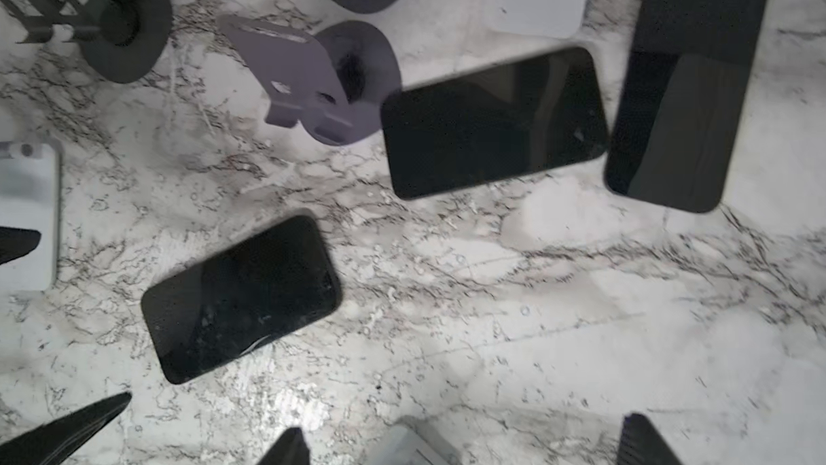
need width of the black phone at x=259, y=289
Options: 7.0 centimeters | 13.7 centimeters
7.0 centimeters
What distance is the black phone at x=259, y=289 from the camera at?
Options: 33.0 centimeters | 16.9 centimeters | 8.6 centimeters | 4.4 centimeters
33.0 centimeters
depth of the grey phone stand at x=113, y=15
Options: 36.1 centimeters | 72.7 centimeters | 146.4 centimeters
36.1 centimeters
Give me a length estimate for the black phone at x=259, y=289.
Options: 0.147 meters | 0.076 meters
0.147 meters
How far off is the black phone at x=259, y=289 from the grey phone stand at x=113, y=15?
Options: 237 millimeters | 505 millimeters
237 millimeters
